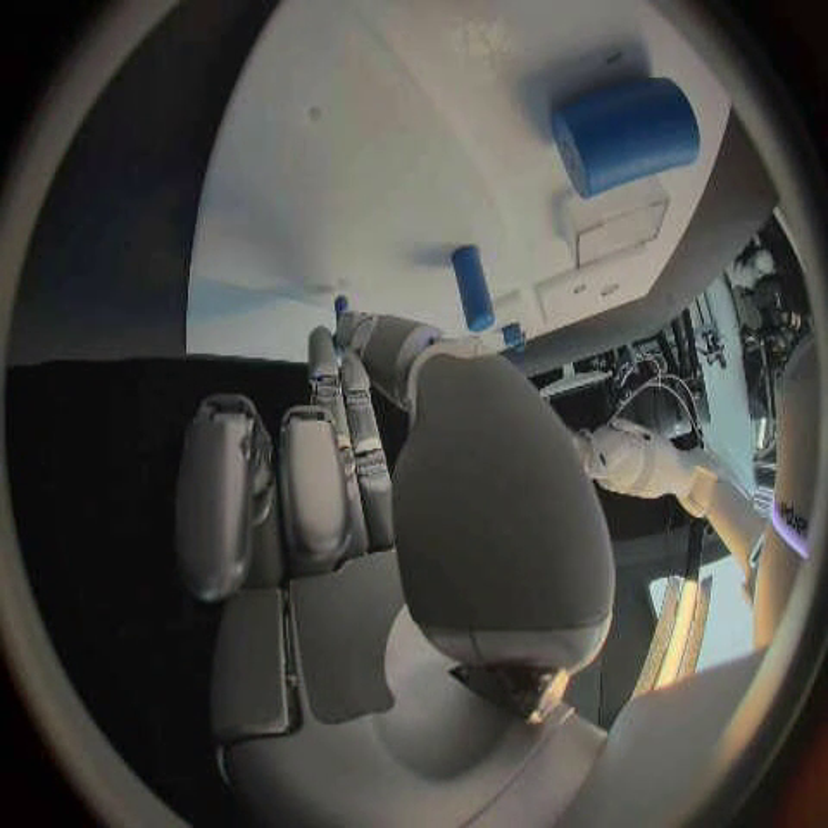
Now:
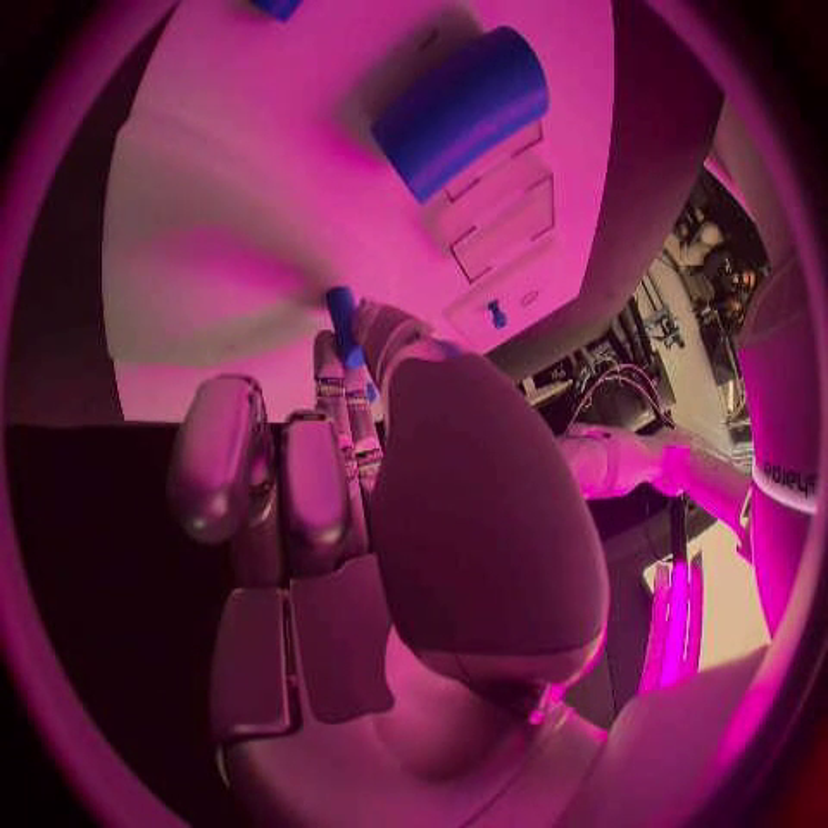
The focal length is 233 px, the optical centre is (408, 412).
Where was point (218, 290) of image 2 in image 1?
[344, 216]
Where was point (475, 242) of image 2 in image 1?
[597, 235]
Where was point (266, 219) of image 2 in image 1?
[425, 154]
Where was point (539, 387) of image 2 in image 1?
[578, 372]
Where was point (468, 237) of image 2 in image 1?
[596, 230]
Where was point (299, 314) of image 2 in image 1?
[415, 260]
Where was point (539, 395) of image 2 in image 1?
[577, 380]
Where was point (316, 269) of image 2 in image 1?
[450, 220]
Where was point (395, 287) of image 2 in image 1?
[508, 254]
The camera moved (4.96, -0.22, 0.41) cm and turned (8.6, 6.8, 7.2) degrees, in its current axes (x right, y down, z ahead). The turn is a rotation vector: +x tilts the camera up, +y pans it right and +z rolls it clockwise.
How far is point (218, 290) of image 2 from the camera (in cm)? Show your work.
Same point in image 1: (344, 216)
Lens distortion: too large to triangulate
Depth ≈ 8.9 cm
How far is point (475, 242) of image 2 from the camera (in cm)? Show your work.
Same point in image 1: (597, 235)
Lens distortion: too large to triangulate
Depth ≈ 11.6 cm
